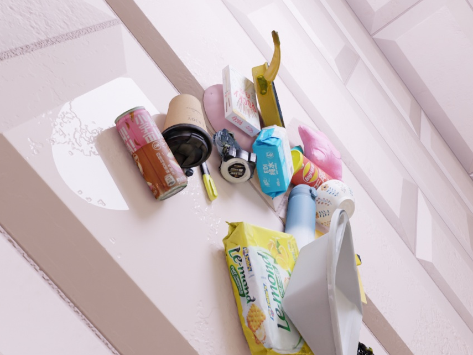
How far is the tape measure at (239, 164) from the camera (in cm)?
98.6
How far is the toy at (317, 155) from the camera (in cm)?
133.3
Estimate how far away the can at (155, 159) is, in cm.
81.2
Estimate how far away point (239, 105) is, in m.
1.079
